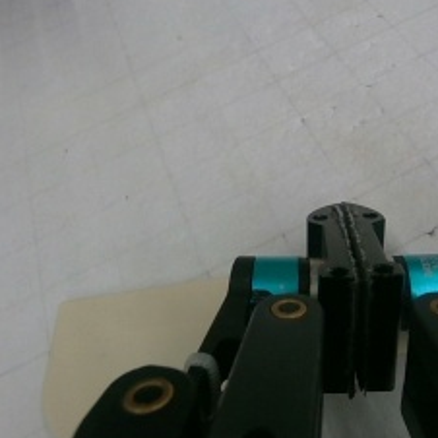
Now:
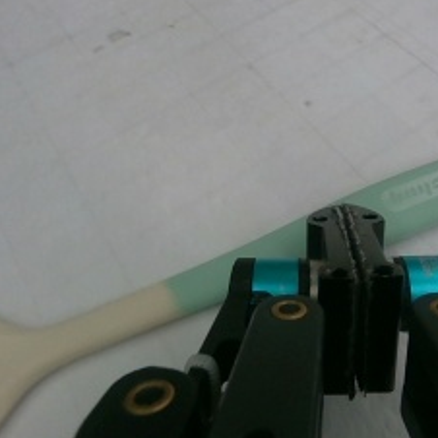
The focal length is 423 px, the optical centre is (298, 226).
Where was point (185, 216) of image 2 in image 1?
out of view
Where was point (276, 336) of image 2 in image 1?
on the gripper
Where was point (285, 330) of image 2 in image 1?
on the gripper
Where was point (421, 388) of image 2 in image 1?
on the gripper
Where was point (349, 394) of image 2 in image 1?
on the gripper
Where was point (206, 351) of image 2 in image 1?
on the gripper
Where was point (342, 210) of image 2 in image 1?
on the gripper
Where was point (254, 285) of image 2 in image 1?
on the gripper
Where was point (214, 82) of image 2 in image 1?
out of view
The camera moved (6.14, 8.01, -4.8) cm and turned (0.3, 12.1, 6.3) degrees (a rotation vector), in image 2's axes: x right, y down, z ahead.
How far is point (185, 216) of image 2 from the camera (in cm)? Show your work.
Match in image 1: out of view, so can't triangulate
Estimated depth ≈ 12.4 cm
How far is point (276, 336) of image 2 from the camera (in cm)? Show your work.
Match in image 1: it moves with the camera, so can't triangulate
Estimated depth ≈ 6.2 cm
